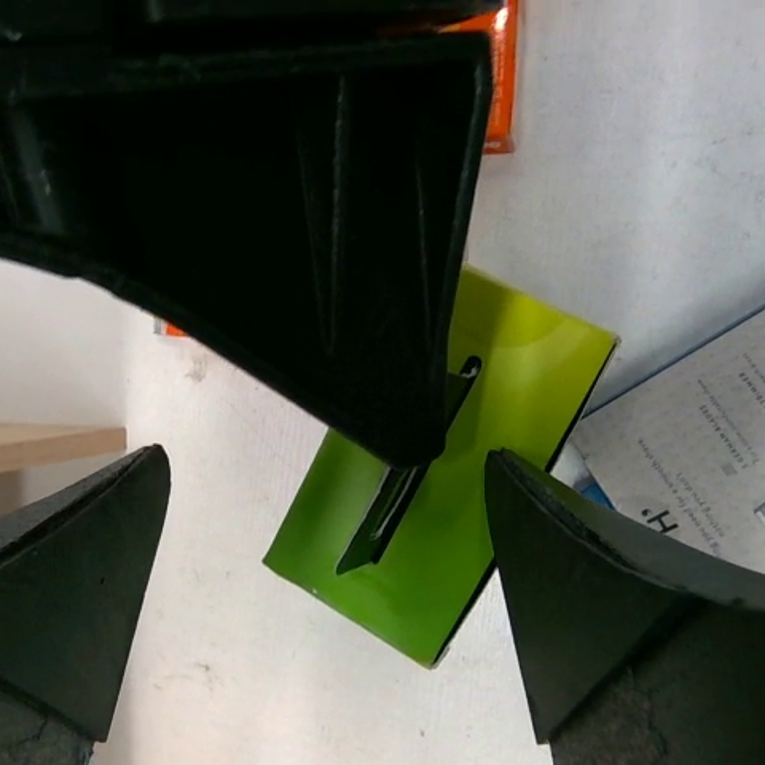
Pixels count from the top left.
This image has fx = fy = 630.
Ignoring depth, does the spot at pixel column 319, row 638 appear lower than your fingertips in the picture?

Yes.

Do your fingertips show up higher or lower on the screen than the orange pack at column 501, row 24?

In the photo, the fingertips appear lower than the orange pack at column 501, row 24.

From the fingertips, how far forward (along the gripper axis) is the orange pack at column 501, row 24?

247mm from the fingertips.

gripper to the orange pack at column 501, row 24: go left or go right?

Hmm, right.

